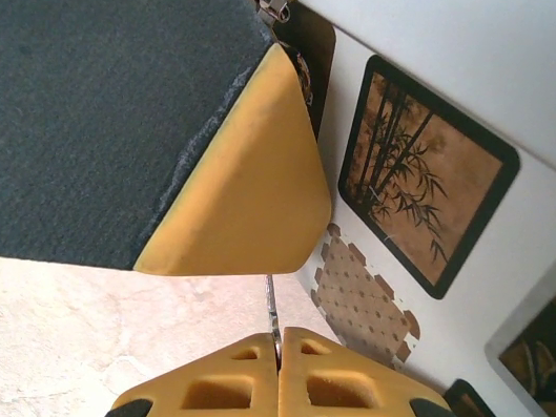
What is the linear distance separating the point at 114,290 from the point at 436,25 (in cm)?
20.3

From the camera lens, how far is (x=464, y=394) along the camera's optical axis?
0.215 ft

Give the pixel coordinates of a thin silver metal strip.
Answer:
(271, 311)

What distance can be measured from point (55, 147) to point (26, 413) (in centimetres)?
19.3

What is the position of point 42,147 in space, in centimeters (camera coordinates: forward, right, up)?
(4.9, -2.8, 0.7)

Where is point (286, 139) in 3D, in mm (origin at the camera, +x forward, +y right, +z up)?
(63, 1, 11)

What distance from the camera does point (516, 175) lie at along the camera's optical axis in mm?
46

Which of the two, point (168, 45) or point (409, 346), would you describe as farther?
point (409, 346)

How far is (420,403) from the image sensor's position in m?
0.063

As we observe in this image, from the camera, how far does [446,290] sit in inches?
2.42

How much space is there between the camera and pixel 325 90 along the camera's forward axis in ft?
0.244

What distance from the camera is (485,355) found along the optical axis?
5.8cm

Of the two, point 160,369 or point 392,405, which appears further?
point 160,369

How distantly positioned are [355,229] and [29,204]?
5.4cm

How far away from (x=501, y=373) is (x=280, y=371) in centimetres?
3.5

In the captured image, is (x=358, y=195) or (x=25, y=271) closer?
(x=358, y=195)

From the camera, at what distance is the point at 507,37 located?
0.133 feet

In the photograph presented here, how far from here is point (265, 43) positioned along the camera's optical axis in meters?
0.057

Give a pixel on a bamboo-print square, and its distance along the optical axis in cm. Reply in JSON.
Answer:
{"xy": [423, 178], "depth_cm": 5.9}
